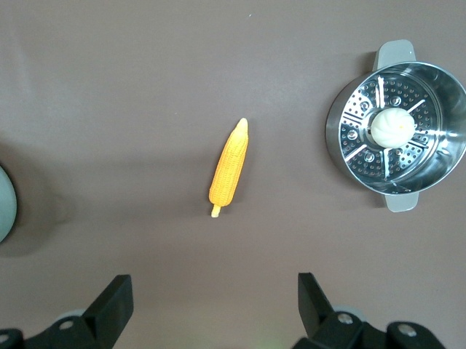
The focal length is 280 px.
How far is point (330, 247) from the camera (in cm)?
62.8
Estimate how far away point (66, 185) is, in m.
0.60
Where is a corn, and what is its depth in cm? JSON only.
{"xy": [228, 167], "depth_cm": 55.4}
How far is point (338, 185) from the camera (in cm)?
60.0
